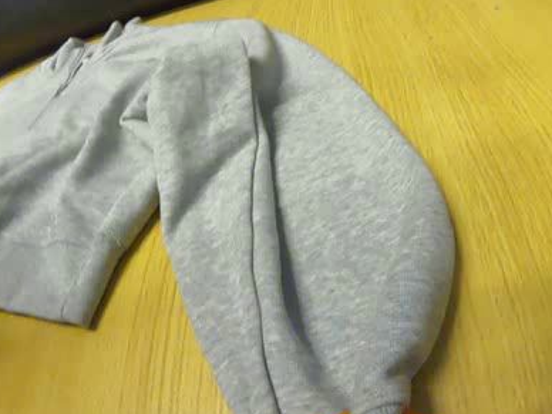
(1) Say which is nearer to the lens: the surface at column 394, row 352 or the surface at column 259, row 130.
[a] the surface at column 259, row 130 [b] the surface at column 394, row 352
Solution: b
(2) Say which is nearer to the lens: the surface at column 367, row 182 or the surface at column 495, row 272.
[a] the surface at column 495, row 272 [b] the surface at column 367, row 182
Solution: a
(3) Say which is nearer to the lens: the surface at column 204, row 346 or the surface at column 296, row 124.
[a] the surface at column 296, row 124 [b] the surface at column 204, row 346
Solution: b
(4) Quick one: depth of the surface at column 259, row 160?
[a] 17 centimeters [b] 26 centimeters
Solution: b
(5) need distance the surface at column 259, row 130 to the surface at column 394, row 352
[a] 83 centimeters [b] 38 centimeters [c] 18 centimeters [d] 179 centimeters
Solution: c
